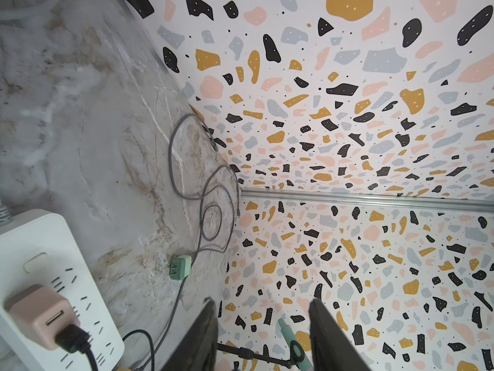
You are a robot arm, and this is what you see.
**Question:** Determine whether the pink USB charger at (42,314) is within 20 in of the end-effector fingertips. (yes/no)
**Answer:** Yes

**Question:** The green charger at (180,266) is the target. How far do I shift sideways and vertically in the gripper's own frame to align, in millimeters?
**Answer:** left by 174, down by 241

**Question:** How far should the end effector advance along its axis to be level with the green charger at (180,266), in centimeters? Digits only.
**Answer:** 26.5

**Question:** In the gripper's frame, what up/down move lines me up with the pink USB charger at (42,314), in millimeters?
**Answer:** down by 75

